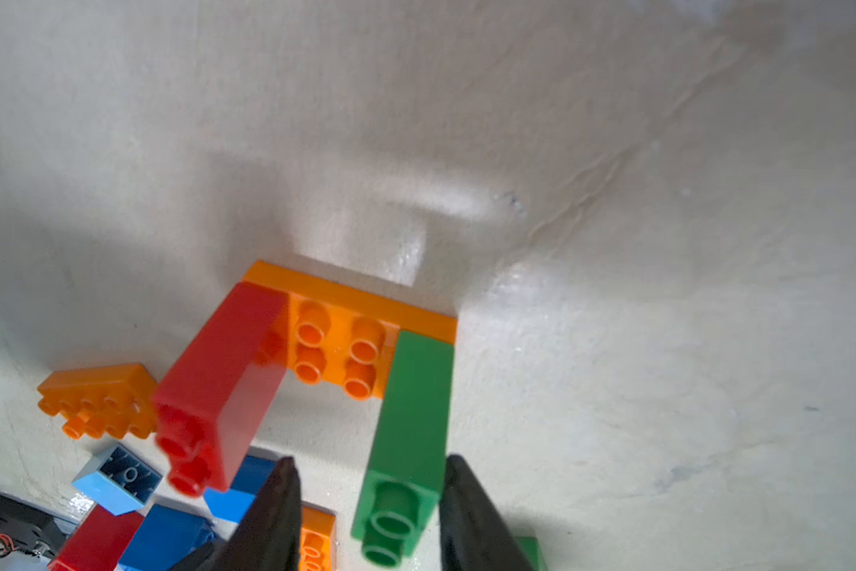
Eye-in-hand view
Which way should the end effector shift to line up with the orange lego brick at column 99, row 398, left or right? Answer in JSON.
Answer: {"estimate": "left"}
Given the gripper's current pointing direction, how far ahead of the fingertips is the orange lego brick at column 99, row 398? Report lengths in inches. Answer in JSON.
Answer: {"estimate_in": 2.7}
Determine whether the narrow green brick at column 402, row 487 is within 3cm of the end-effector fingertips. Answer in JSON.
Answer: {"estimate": true}
